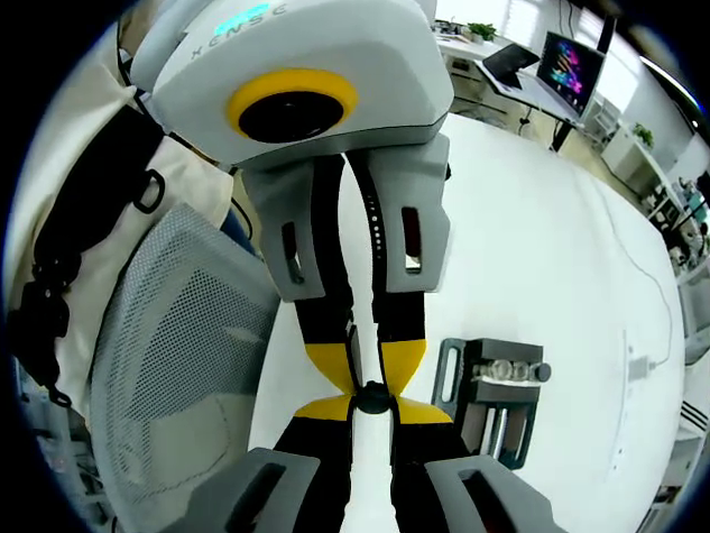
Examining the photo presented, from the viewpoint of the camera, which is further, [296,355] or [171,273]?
[296,355]

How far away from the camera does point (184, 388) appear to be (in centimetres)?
18.4

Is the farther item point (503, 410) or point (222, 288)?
point (222, 288)

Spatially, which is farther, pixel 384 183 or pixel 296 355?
pixel 296 355

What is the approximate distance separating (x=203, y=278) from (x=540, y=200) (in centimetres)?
52.1

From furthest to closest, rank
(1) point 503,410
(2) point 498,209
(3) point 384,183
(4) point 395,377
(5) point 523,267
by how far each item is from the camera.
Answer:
(2) point 498,209, (5) point 523,267, (1) point 503,410, (4) point 395,377, (3) point 384,183

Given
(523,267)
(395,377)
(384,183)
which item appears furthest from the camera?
(523,267)

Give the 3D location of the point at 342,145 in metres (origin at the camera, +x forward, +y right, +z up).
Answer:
(0.073, -0.005, 0.041)

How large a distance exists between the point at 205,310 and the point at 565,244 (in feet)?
1.722

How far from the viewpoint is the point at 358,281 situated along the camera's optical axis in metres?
0.270

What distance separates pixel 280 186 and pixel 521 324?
0.293 m

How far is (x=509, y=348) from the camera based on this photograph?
0.185 meters

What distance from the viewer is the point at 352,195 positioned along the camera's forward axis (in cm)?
32.9

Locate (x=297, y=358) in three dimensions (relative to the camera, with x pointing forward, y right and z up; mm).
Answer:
(234, -62, -97)

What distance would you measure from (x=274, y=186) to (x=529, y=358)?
0.255 m

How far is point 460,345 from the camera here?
0.741 feet

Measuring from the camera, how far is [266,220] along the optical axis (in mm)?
97

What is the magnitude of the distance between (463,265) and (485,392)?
15.6 centimetres

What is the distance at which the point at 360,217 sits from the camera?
31.1 centimetres

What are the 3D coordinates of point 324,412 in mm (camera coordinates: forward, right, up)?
(78, -12, -55)

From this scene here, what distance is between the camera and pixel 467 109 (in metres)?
1.940

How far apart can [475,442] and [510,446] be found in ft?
0.156

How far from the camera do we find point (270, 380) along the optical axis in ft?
0.734
